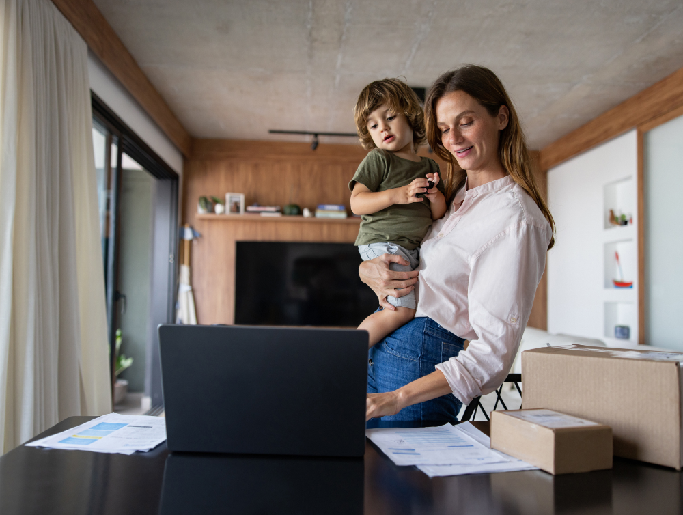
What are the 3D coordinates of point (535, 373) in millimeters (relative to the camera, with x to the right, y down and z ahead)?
(356, 212, 889)

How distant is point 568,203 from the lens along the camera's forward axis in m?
4.69

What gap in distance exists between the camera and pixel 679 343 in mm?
3242

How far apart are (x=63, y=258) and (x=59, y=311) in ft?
0.79

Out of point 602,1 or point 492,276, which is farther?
point 602,1

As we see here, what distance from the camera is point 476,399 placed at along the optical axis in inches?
47.8

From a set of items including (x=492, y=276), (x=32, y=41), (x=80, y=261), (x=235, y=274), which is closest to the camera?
(x=492, y=276)

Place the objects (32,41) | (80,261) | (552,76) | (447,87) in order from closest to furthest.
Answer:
(447,87)
(32,41)
(80,261)
(552,76)

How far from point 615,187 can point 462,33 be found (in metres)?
2.15

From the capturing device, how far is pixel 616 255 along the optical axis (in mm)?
4008

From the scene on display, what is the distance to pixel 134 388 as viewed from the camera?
15.1ft

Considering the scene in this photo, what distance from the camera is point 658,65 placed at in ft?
10.6

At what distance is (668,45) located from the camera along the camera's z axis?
2.94 meters

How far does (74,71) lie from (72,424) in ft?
6.87

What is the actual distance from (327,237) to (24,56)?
11.1 ft

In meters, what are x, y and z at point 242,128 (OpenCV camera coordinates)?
(-0.96, -1.26, 4.71)

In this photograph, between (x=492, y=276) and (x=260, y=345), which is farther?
(x=492, y=276)

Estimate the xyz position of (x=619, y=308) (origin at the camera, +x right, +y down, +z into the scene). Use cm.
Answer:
(227, 42, 397)

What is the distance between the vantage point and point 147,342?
4.57m

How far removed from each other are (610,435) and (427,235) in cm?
74

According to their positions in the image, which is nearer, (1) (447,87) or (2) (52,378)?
(1) (447,87)

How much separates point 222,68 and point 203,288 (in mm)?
2382

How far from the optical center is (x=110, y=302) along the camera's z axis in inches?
131
